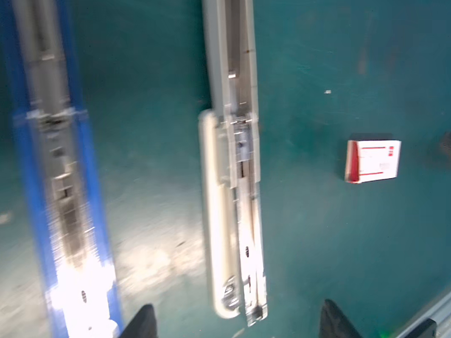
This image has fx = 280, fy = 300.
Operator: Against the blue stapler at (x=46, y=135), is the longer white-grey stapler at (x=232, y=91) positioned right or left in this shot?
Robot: right
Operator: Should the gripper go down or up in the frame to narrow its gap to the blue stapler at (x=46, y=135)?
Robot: up
